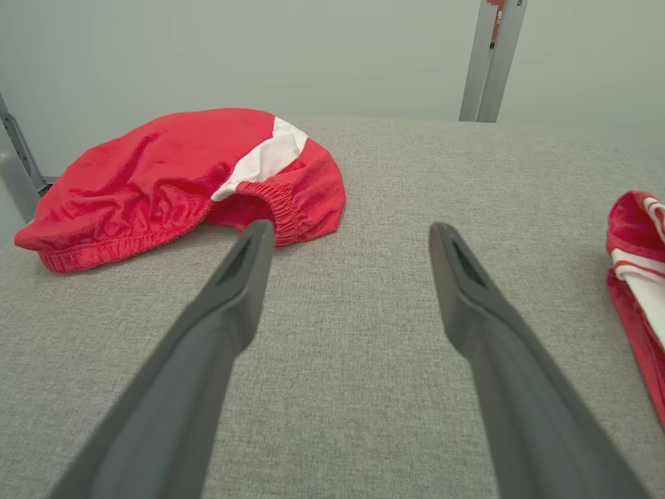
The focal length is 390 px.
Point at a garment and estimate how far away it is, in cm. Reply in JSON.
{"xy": [222, 167], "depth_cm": 29.0}
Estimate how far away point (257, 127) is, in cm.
33.9
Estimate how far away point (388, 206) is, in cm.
31.1
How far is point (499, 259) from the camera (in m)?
0.264
